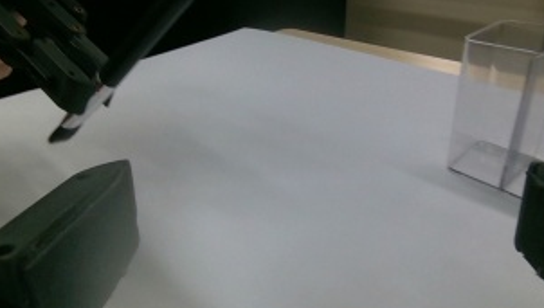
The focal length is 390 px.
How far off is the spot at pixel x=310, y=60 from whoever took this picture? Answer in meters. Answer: Roughly 0.529 m
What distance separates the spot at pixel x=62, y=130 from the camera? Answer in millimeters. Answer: Roughly 232 mm
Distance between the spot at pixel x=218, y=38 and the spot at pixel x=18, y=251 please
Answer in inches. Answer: Roughly 25.1 in
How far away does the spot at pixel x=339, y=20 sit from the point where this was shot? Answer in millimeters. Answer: Roughly 1387 mm
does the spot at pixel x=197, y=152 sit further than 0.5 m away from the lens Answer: No
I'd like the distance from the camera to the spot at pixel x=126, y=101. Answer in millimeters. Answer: Roughly 461 mm
